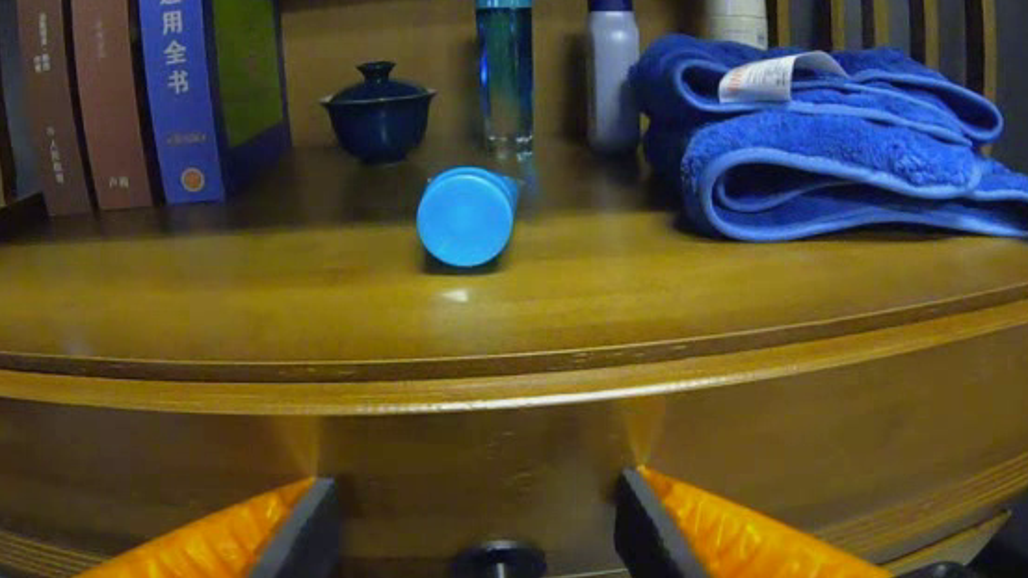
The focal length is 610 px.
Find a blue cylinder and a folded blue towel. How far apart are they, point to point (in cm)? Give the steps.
Blue cylinder: pixel (467, 216), depth ≈ 18.5 cm
Folded blue towel: pixel (839, 136), depth ≈ 18.4 cm
Gap across the image ≈ 13.5 cm
Depth gap = 18.5 − 18.4 = 0.1 cm
Straight-line distance = √(gap across the image² + depth gap²) = √(13.5² + 0.1²) = 13.5 cm
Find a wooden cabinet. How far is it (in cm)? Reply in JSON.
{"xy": [458, 445], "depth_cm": 12.7}
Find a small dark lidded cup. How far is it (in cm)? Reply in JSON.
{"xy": [380, 112], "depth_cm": 35.2}
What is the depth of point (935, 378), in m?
0.128
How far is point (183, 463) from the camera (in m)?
0.128
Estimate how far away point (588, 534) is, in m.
0.137
